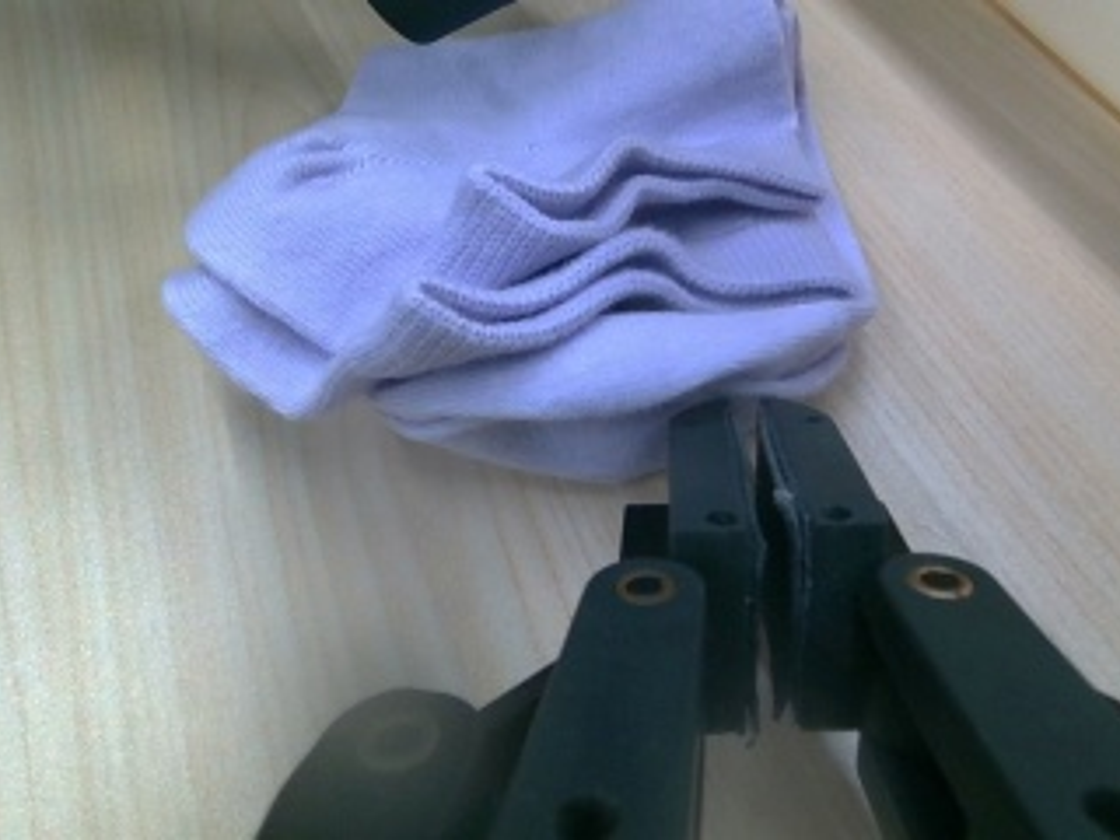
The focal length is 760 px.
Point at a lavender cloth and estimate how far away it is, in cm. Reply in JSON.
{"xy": [537, 253], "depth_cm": 9.0}
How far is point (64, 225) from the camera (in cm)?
14.8
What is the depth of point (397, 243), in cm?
9.1
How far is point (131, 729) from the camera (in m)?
0.10
